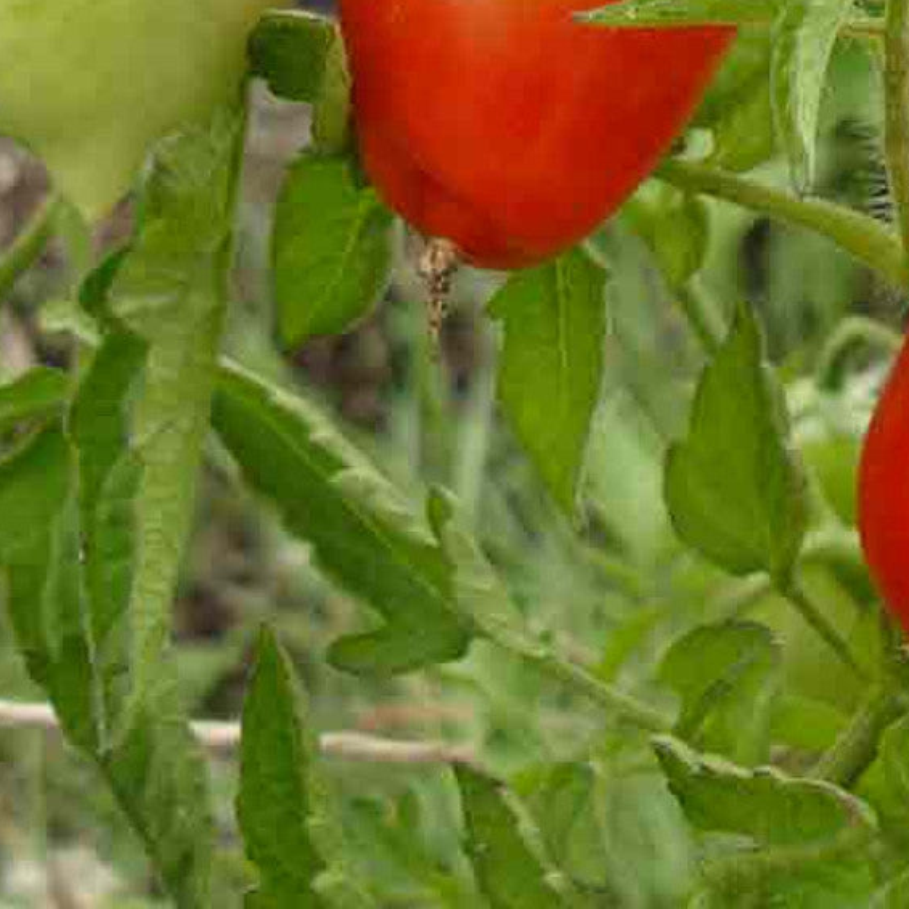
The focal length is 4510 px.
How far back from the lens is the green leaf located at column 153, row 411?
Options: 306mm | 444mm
444mm
